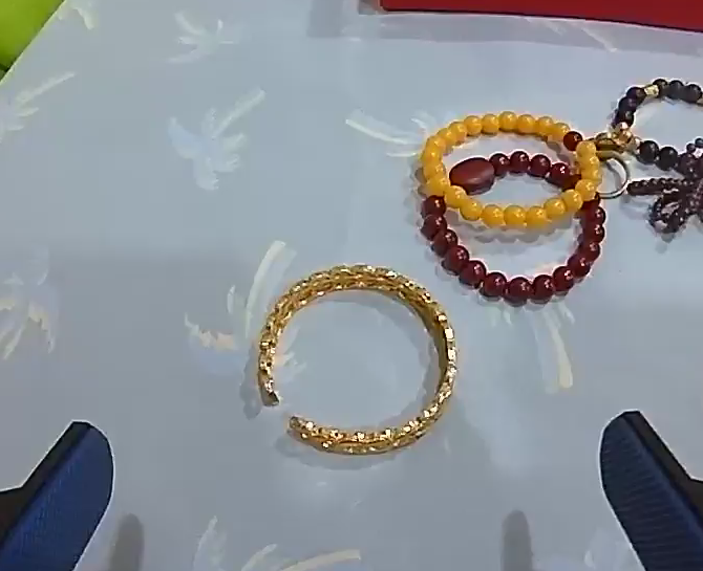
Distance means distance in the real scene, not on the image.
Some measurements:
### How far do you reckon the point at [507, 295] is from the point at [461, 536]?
approx. 0.076 m

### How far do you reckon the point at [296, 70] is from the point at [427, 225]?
approx. 0.105 m

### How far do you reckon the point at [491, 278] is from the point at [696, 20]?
approx. 0.195 m

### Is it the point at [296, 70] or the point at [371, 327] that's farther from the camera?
the point at [296, 70]

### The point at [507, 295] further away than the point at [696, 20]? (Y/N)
N

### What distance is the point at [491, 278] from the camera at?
approx. 0.196 m

